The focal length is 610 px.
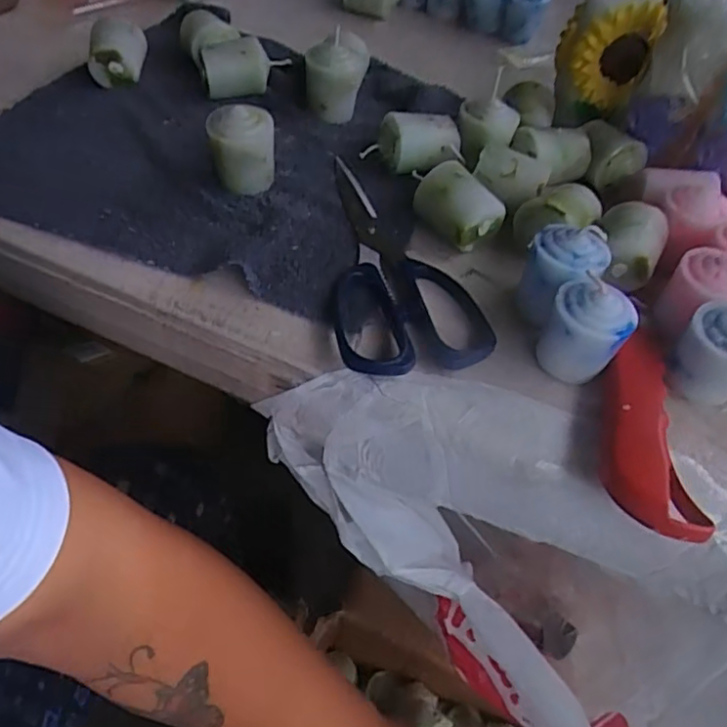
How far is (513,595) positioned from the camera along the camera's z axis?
18.13 inches

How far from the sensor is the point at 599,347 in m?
0.28

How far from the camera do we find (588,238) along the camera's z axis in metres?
0.30

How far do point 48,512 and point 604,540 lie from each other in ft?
0.77

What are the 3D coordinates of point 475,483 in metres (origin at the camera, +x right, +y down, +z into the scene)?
(0.053, 0.056, 0.289)

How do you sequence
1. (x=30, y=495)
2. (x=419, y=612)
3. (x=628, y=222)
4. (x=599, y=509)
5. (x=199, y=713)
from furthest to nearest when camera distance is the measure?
(x=419, y=612) > (x=628, y=222) > (x=199, y=713) > (x=599, y=509) > (x=30, y=495)

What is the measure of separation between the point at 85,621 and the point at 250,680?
93 millimetres

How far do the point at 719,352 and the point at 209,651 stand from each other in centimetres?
27.5

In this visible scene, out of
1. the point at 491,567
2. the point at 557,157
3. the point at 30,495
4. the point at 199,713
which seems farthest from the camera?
the point at 491,567

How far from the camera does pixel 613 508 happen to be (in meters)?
0.27

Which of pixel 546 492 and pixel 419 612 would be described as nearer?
pixel 546 492

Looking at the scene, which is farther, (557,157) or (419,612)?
(419,612)

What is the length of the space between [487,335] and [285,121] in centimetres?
23.6

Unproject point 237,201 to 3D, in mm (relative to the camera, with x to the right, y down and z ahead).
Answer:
(-75, -97, 367)

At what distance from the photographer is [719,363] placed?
0.28m

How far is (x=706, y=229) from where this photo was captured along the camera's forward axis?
0.34 meters

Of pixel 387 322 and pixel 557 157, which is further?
pixel 557 157

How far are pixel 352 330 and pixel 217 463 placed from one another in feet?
2.20

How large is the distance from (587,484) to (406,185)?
21.8 cm

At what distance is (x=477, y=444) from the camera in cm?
28.3

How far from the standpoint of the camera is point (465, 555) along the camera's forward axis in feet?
1.35

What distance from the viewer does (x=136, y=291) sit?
1.061 ft

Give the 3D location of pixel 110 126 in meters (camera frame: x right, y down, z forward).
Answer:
(-0.169, -0.159, 0.411)
